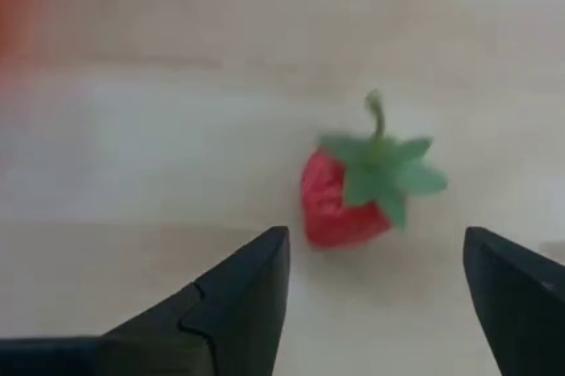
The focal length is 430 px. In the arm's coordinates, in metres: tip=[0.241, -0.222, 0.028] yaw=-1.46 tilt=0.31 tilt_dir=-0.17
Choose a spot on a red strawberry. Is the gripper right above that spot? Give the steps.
Red strawberry: pixel (356, 193)
Where the gripper would land: (379, 232)
Gap right in the picture ≈ -0.007 m
Gap up in the picture ≈ 0.012 m
Picture right, in the arm's axes = (cos(yaw), sin(yaw)) = (cos(-1.46), sin(-1.46)) = (0.111, -0.994)
Picture up, in the arm's axes = (-sin(yaw), cos(yaw)) = (0.994, 0.111)
Move = gap right · picture right + gap up · picture up = -0.007 · (0.111, -0.994) + 0.012 · (0.994, 0.111) = (0.011, 0.008) m
Target = tip + move = (0.241, -0.222) + (0.011, 0.008) = (0.252, -0.214) m
Length of the move = √(0.011² + 0.008²) = 0.014 m
Lined up (within 0.02 m)? 0.014 < 0.02, so yes
